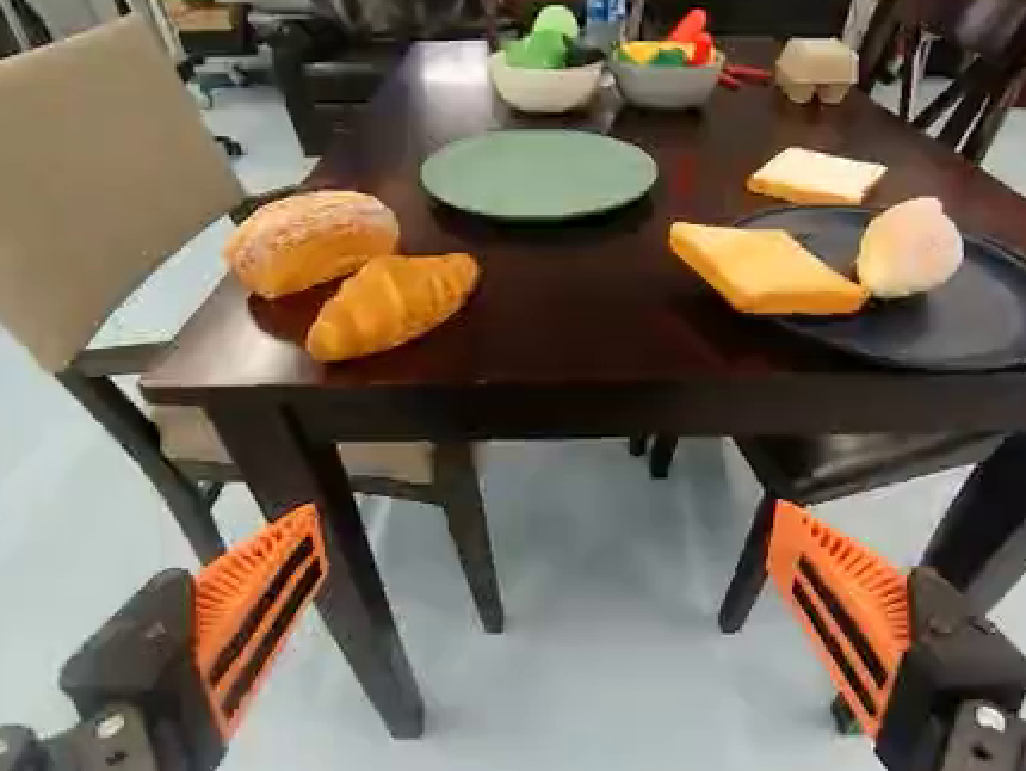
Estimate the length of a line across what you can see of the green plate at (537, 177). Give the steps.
Physical size ~ 24.9 cm
Opposite edges: (421, 177), (657, 177)
Size in pixels = 657 - 421 = 236 px
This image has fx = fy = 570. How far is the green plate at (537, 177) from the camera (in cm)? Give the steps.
Distance from the camera = focal length * physical size / size in pixels = 570 * 24.9 / 236 = 60.1 cm
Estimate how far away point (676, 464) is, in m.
1.258
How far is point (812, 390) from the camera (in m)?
0.385
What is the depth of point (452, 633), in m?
0.989
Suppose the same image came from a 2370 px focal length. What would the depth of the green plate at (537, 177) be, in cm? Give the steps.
Distance from the camera = focal length * physical size / size in pixels = 2370 * 24.9 / 236 = 250.1 cm
